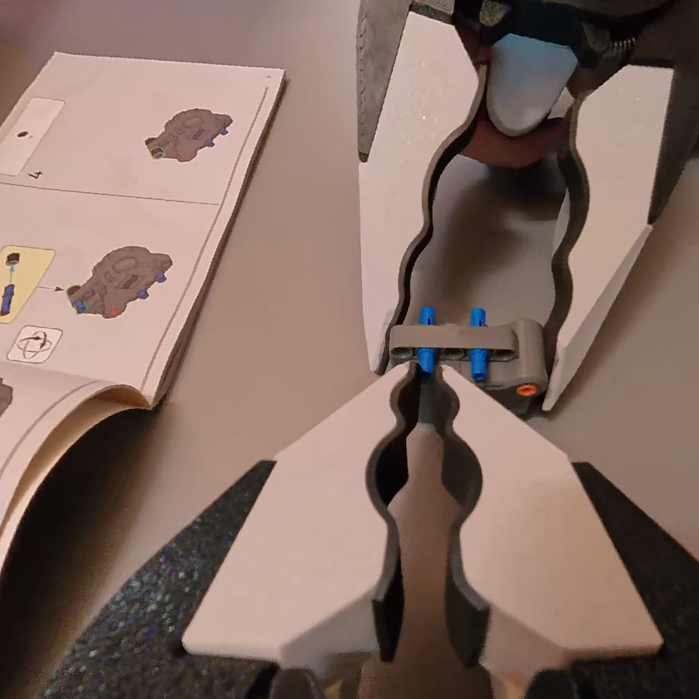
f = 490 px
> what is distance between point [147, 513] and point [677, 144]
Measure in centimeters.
The actual distance between point [147, 513] and point [677, 144] is close to 20.1 cm.
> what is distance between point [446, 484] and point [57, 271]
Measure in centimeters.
The actual distance between point [446, 484] and point [57, 271] is close to 20.0 cm.
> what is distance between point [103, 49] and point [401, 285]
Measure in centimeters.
The actual distance between point [103, 49] and point [401, 285] is close to 26.2 cm.
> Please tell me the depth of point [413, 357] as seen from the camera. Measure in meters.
The range from the camera to point [413, 357] is 0.155 m.
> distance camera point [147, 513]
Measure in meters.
Along the camera's viewing axis, point [147, 513] is 0.173 m out.
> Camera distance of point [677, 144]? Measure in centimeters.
Relative to the camera, point [677, 144] sits at a depth of 13.7 cm.
